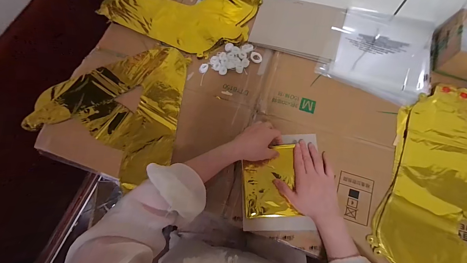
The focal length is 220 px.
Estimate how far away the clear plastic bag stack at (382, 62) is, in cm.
52.6
